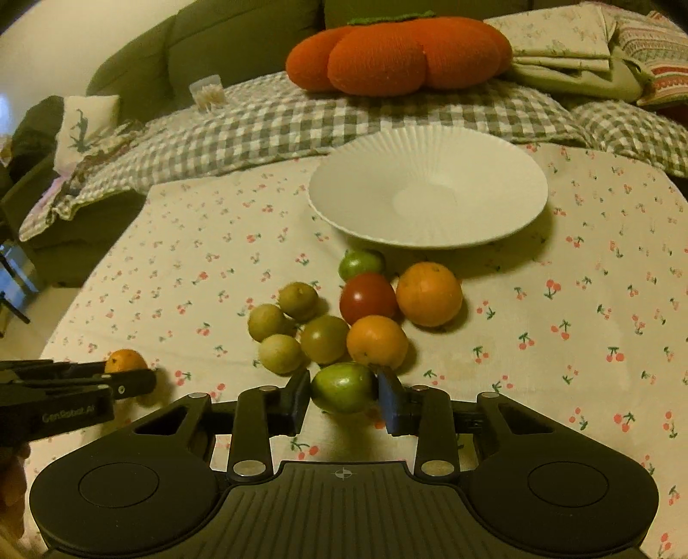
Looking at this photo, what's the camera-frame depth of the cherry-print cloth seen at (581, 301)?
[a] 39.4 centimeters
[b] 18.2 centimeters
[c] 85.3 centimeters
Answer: b
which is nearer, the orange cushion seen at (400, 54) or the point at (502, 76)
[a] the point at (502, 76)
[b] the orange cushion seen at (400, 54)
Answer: b
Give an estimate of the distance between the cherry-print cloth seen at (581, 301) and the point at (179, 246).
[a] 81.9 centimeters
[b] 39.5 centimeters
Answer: b
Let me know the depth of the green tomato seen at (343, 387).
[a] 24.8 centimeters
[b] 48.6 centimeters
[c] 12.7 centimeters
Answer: c
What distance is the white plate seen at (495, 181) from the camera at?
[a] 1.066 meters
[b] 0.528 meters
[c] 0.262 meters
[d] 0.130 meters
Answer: c
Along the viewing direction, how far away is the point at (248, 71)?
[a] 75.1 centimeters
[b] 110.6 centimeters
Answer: a
